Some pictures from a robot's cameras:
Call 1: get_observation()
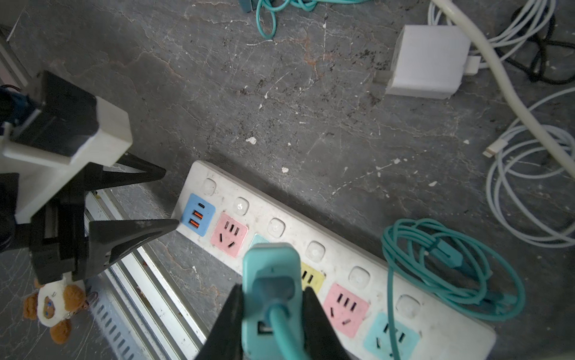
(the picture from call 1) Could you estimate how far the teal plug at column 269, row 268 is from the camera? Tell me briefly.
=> 3.4 in.
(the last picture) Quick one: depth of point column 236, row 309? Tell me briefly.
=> Somewhere near 3.0 in.
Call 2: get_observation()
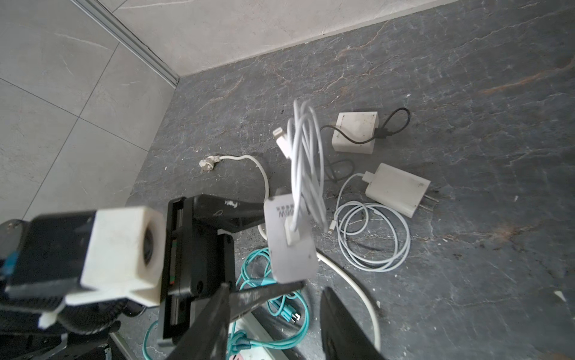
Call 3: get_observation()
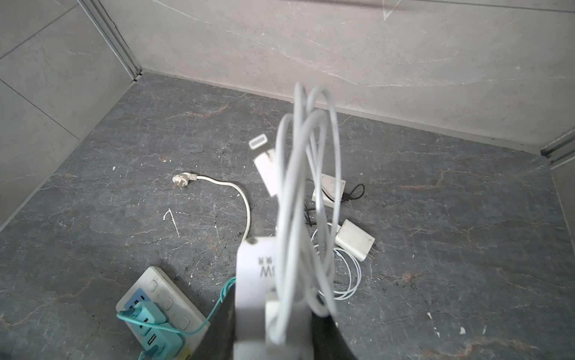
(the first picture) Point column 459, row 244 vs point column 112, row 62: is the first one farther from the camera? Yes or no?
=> No.
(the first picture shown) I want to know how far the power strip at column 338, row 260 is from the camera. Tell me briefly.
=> 7.1 in.
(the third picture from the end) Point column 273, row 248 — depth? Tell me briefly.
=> Roughly 3.5 in from the viewpoint.
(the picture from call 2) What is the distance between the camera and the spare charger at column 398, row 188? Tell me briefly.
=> Around 9.9 in.
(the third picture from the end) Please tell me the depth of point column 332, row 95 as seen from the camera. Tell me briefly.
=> The camera is 8.5 in from point column 332, row 95.
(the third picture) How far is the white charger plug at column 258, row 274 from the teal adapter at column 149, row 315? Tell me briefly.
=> They're about 12.4 in apart.
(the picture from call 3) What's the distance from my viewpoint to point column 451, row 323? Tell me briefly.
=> Maybe 12.7 in.
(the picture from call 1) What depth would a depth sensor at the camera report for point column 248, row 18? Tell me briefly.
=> I'd say 9.6 in.
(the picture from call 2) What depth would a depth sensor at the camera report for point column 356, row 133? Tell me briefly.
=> 11.7 in from the camera.
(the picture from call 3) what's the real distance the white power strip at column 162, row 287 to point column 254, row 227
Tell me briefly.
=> Looks like 7.2 in.
